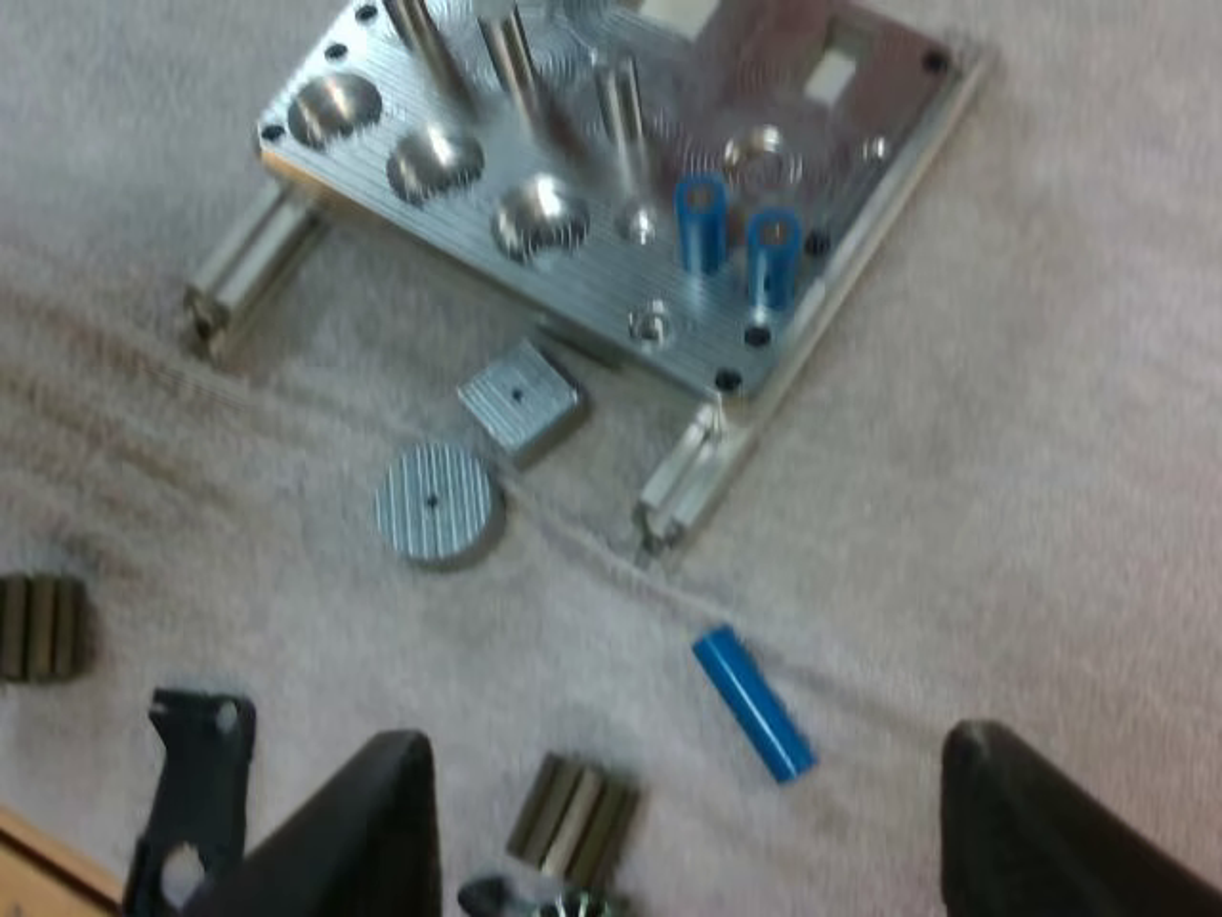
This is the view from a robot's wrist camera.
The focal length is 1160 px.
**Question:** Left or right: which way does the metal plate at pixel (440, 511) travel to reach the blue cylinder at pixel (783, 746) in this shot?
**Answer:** Right

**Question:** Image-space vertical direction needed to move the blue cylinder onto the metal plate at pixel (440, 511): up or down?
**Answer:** Up

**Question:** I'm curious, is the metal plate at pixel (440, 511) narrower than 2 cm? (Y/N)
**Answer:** N

